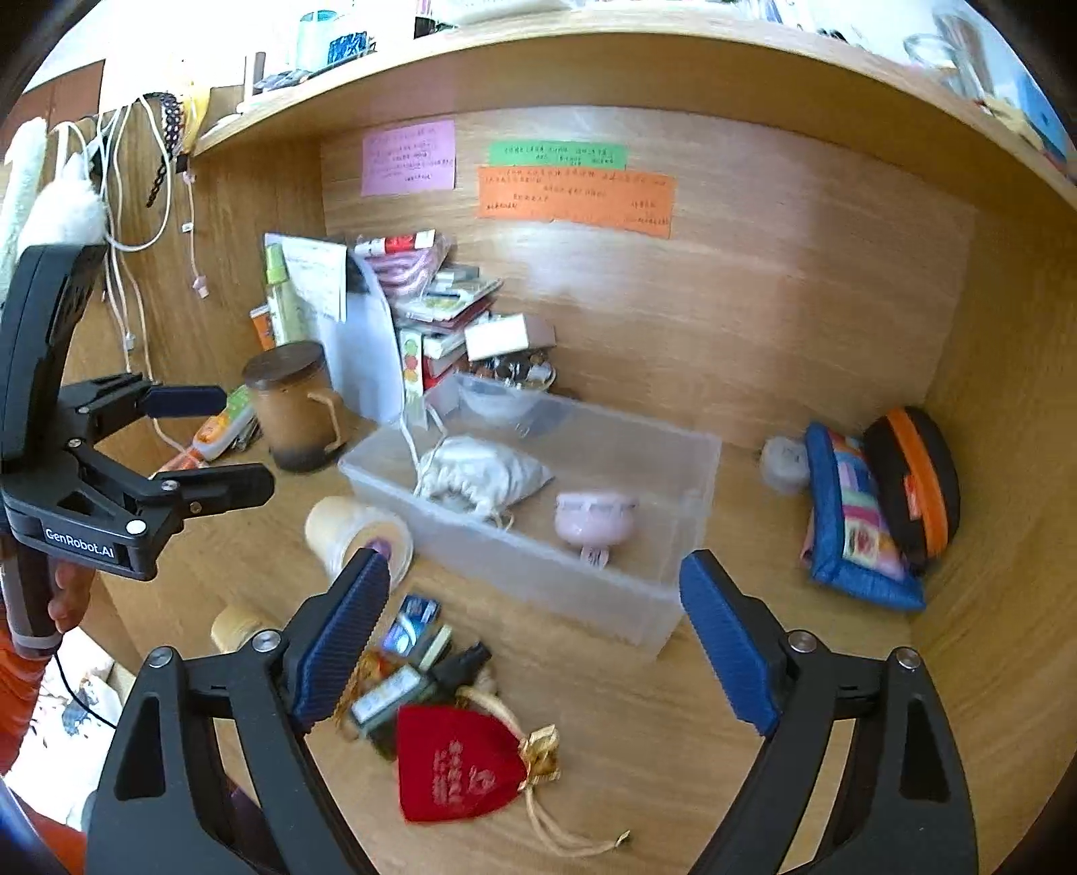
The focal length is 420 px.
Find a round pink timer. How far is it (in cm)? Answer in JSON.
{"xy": [596, 522], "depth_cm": 27.1}
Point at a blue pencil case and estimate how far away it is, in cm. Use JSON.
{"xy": [855, 519], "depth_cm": 25.2}
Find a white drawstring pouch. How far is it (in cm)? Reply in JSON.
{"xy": [478, 472], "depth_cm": 31.5}
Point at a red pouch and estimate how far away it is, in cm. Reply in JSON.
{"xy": [452, 761], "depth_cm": 16.0}
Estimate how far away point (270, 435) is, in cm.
35.2
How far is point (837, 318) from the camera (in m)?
0.307
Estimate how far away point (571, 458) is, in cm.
39.0
